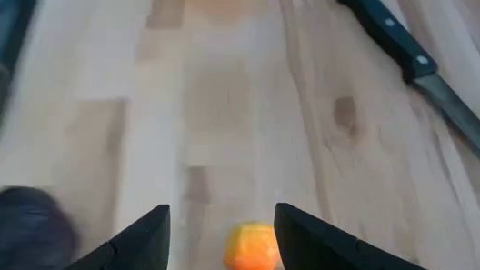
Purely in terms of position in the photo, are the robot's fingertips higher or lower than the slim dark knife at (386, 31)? lower
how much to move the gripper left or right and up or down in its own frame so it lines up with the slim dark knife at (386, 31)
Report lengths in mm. right: 130 millimetres; up: 73 millimetres
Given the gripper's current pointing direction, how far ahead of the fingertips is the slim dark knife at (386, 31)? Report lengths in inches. 5.7 inches
